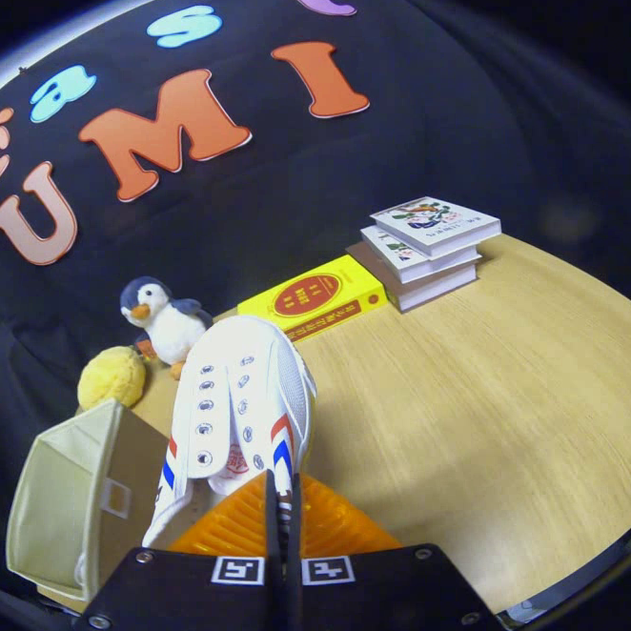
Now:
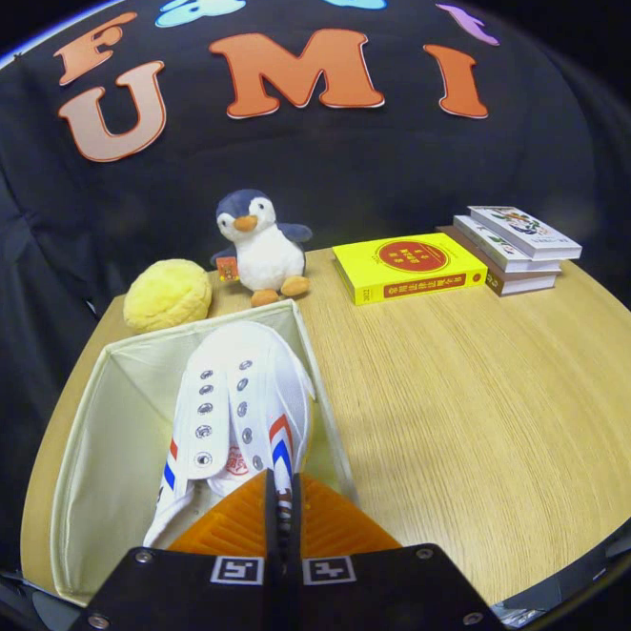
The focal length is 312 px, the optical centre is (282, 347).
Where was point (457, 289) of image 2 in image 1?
[354, 318]
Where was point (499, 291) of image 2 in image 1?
[400, 307]
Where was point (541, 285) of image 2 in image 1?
[458, 282]
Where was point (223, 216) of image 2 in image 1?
[123, 310]
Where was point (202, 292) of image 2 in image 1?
[128, 375]
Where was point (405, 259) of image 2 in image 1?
[296, 301]
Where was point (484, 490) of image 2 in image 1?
hidden
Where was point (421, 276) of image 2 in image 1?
[309, 317]
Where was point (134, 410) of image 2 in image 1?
[69, 477]
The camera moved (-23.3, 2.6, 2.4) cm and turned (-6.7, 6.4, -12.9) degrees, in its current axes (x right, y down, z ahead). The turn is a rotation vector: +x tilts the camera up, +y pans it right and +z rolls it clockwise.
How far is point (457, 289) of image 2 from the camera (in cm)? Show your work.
Same point in image 1: (354, 318)
Lens distortion: too large to triangulate
Estimated depth ~ 48.8 cm
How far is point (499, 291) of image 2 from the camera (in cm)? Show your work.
Same point in image 1: (400, 307)
Lens distortion: too large to triangulate
Estimated depth ~ 44.6 cm
